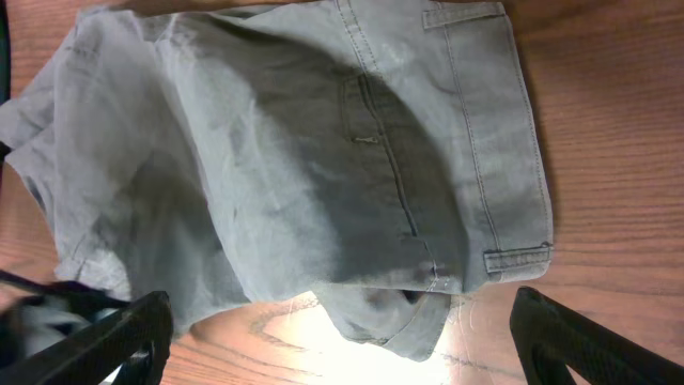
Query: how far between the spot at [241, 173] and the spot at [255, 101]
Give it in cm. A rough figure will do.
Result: About 4 cm.
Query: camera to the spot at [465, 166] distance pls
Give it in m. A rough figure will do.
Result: Estimated at 0.22 m.
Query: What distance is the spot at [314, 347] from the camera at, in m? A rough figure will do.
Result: Roughly 0.30 m from the viewpoint.
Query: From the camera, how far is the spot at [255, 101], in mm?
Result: Estimated at 202 mm.
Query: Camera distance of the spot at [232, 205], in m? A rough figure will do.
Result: That's 0.21 m.
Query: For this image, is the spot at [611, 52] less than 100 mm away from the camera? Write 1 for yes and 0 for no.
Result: 0
